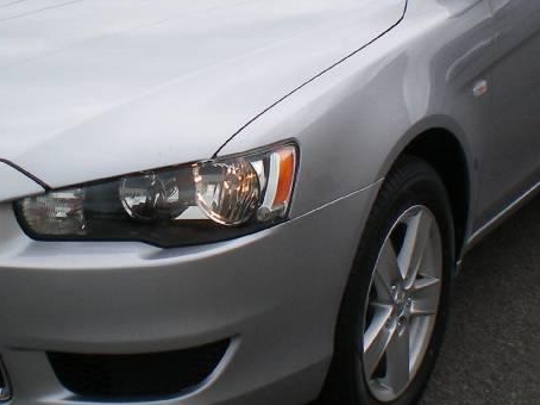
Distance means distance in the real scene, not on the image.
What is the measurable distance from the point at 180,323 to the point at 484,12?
1.50 metres

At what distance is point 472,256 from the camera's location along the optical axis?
4679mm

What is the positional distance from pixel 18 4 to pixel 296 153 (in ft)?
3.46

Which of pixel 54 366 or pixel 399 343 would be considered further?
pixel 399 343

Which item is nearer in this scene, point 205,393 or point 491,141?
point 205,393

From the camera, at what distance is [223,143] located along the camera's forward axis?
8.75 feet

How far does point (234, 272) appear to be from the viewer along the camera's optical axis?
2.65 m

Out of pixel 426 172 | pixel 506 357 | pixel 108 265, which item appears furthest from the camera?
pixel 506 357

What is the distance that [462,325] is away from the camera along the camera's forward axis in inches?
160

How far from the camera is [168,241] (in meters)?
2.61

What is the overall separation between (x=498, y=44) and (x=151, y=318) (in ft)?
5.11

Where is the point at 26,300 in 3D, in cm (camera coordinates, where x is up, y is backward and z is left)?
(-20, -258, 48)

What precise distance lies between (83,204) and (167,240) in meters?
0.18

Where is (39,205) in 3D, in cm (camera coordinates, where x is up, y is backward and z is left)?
(-1, -258, 46)

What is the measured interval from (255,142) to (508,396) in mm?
1302

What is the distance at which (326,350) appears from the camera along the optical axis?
2.92m

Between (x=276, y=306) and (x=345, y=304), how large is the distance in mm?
262

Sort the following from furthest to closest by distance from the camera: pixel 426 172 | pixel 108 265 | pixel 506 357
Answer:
pixel 506 357, pixel 426 172, pixel 108 265

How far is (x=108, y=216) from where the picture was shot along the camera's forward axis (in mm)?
2600

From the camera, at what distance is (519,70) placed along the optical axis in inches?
151

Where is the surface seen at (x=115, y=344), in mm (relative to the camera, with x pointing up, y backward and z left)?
(-285, -2609, 309)

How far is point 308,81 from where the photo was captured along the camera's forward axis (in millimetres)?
2906

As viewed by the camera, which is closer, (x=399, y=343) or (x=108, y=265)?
(x=108, y=265)
